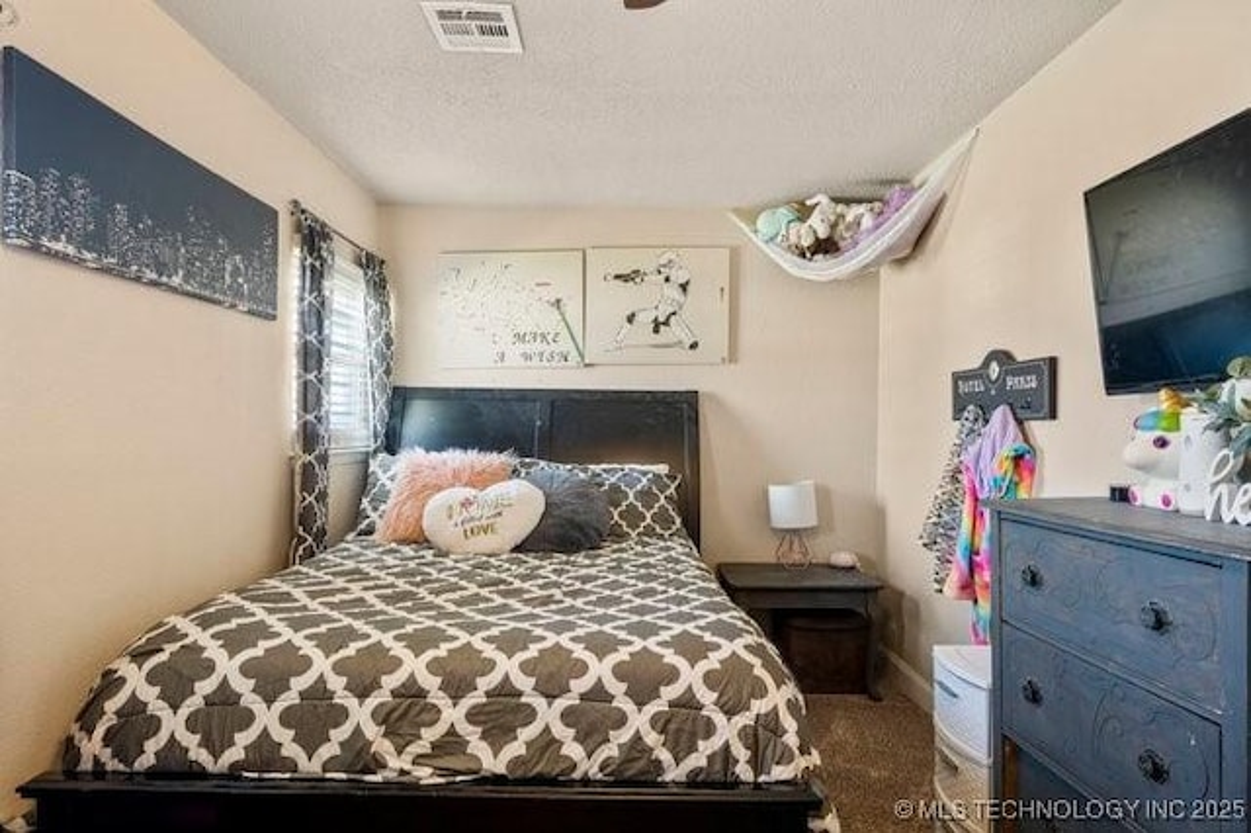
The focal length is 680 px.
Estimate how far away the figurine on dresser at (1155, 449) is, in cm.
155.9
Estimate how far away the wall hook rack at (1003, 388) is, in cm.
235.5
